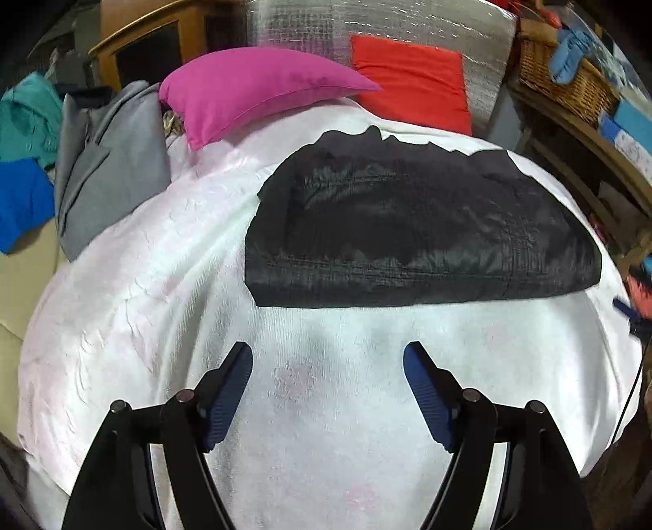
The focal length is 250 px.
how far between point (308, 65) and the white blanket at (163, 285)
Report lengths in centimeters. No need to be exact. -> 45 centimeters
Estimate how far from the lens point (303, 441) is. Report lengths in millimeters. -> 165 millimeters
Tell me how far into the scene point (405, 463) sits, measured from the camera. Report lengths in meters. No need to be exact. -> 0.15 meters
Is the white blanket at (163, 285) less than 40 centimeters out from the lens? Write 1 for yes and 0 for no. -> 1
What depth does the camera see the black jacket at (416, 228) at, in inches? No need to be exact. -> 9 inches
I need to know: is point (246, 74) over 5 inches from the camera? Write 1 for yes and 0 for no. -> 1
